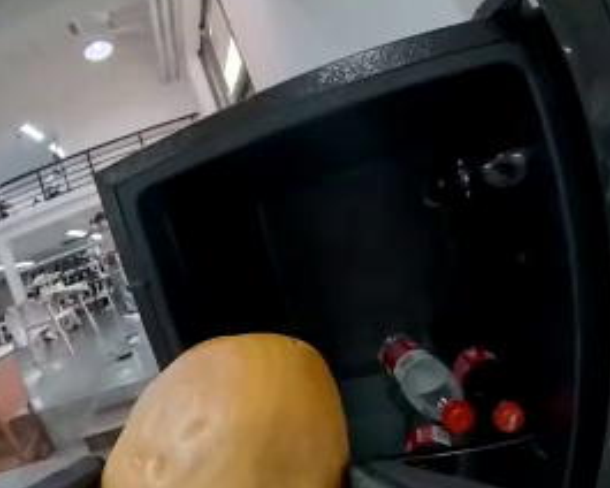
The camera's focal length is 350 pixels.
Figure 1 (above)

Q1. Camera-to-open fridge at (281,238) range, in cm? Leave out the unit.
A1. 58.3

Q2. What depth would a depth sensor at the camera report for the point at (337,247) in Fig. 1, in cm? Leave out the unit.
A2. 58.1

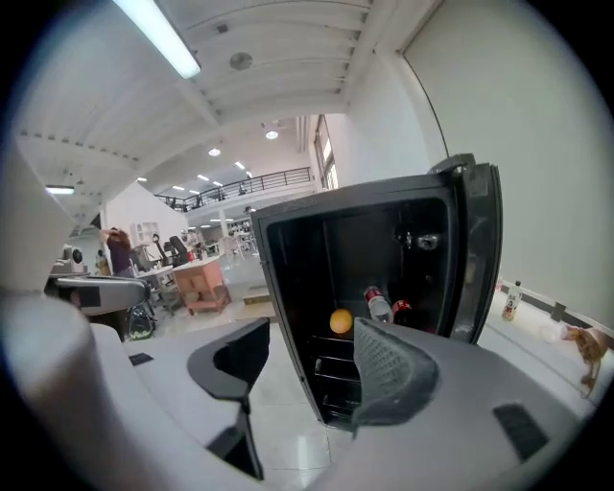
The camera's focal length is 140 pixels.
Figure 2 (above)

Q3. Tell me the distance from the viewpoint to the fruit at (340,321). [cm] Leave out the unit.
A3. 38.6

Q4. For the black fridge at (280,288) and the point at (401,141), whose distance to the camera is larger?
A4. point at (401,141)

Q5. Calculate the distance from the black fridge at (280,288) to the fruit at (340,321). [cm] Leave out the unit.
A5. 20.2

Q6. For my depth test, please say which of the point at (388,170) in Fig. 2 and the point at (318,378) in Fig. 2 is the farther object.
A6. point at (388,170) in Fig. 2

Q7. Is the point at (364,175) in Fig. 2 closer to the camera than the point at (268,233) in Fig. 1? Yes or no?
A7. no

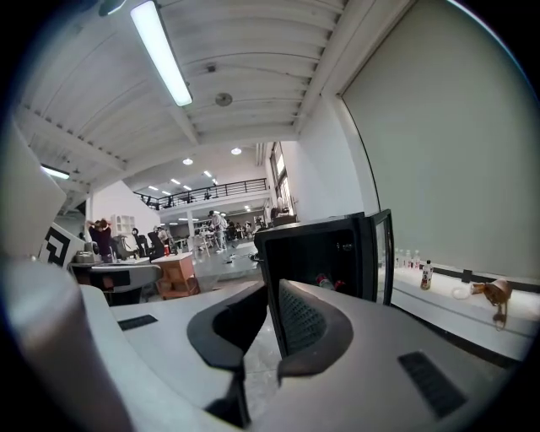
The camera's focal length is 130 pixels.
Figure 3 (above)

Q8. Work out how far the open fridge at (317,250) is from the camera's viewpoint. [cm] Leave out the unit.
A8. 72.8

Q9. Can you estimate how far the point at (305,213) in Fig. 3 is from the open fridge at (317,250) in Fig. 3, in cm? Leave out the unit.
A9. 248.7

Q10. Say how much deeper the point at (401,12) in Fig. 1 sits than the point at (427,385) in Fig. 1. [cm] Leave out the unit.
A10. 101.2

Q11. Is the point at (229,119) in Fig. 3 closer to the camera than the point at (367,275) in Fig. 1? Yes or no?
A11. no

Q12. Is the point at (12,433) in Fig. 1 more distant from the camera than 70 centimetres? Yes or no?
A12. yes

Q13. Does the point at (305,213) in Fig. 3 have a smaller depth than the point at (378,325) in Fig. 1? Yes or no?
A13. no

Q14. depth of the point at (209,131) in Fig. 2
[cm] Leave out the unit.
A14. 169.1

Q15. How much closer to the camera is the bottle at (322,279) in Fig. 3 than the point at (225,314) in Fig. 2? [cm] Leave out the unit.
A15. 137.4

